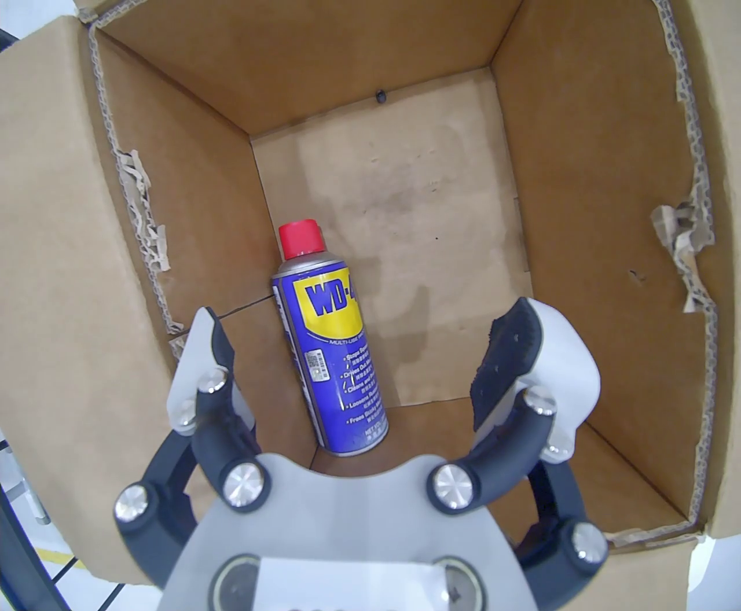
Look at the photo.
the spray can width: 5.9 centimetres
the spray can depth from viewpoint: 20.5 centimetres
the box camera depth: 18.9 centimetres
the spray can length estimate: 19.4 centimetres
